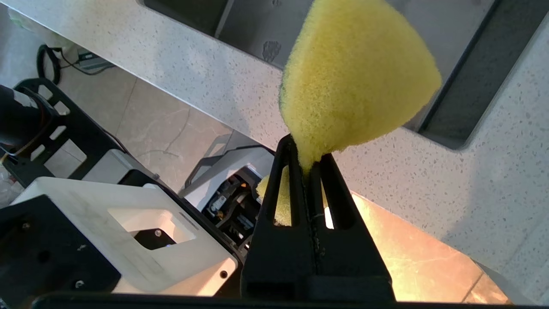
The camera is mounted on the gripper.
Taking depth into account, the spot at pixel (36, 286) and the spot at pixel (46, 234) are 1.3 inches apart.
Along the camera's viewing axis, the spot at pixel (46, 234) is 7.8 inches out.
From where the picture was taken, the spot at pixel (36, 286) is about 7.2 inches away.
